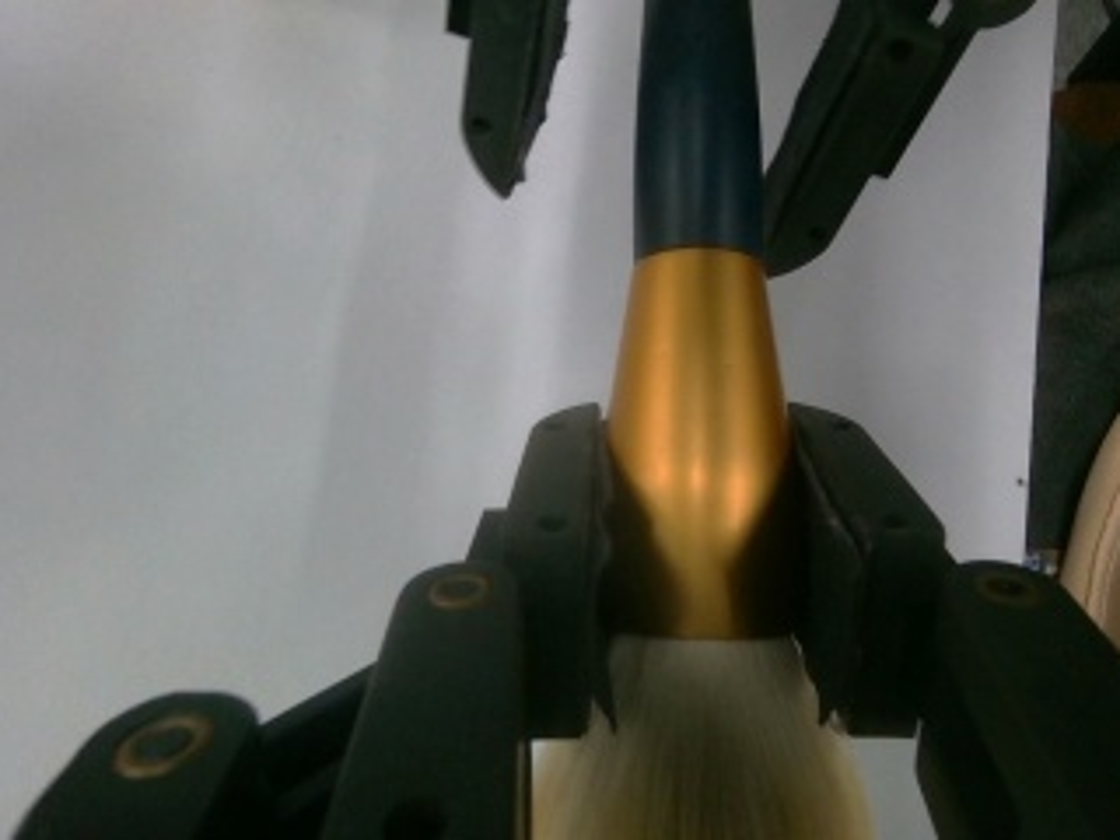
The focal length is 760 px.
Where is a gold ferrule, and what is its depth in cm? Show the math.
Pixel: (698, 421)
Opposite edges: (694, 249), (702, 634)
Size in pixels = √((702 − 694)² + (634 − 249)²) = 385 px
Real size ≈ 3.9 cm
Distance = focal length × real size / size in pixels = 760 × 3.9 / 385 = 7.7 cm
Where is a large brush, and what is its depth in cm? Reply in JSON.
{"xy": [708, 579], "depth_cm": 7.4}
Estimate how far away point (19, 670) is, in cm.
14.3
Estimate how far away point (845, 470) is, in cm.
8.0
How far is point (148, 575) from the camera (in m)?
0.150
